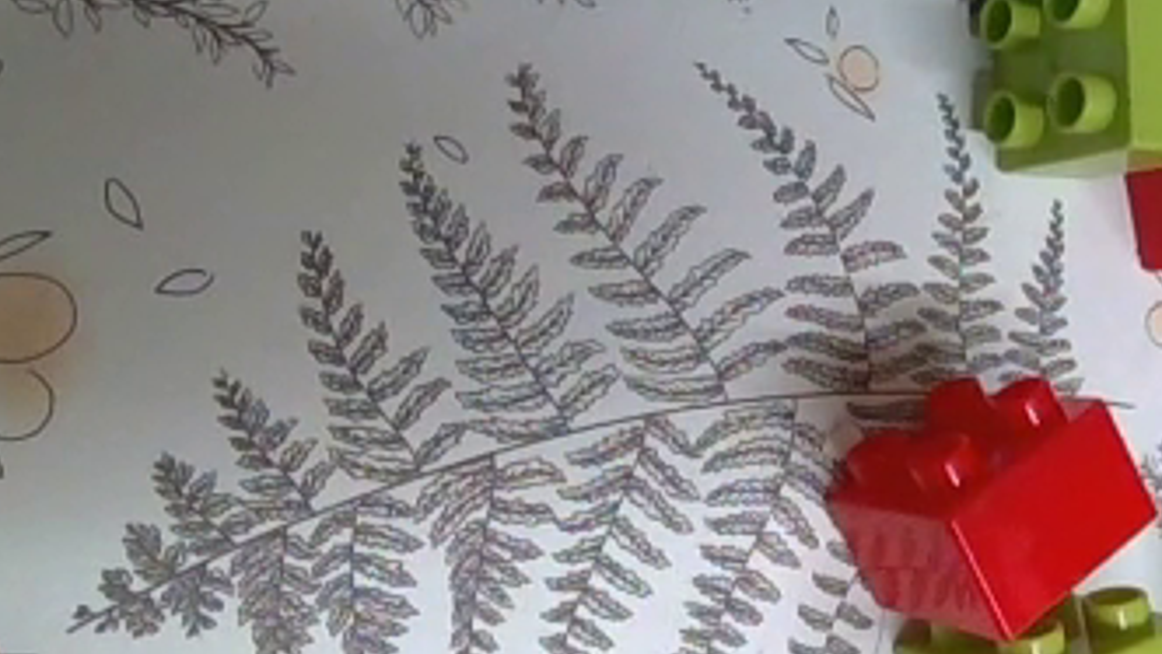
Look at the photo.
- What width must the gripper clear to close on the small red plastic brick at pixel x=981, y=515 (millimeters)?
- approx. 43 millimeters
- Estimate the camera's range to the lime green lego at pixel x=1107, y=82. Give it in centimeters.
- approx. 20.1 centimeters
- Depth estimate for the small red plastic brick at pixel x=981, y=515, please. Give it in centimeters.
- approx. 17.9 centimeters
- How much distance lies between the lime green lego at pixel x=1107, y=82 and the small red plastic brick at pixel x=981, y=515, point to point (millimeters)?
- approx. 67 millimeters
